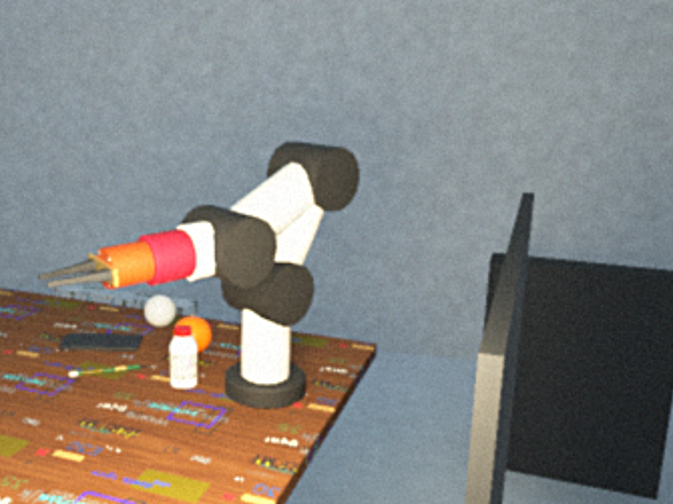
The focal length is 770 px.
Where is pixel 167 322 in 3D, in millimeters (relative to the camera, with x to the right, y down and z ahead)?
(-352, 148, 1577)

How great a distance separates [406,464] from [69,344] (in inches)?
66.99

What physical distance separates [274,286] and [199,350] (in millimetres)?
324

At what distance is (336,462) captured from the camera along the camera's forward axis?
2.822 metres

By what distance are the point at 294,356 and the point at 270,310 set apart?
0.297 meters

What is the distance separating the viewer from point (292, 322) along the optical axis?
1.245 m

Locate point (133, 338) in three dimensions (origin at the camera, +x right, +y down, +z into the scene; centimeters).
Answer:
(-40.5, 17.4, 149.9)

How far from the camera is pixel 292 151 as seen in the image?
4.172 feet

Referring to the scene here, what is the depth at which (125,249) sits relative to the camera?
102.2 cm

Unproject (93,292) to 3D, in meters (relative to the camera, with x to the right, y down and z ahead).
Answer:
(-0.888, 0.149, 2.726)

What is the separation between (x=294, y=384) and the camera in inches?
49.94

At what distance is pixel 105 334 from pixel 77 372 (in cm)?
19.1

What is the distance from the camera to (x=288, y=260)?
123.8cm

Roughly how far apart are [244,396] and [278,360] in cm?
8.1

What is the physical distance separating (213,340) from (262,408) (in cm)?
32.2

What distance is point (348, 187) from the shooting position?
127.9 cm

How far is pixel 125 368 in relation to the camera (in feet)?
4.466

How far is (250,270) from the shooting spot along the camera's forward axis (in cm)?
111.5
